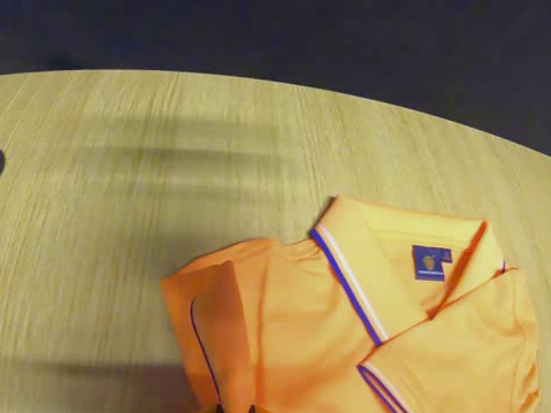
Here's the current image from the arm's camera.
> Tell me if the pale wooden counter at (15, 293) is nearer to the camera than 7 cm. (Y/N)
N
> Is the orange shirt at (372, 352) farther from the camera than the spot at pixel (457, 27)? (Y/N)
N
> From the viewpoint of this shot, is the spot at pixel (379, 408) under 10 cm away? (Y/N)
N
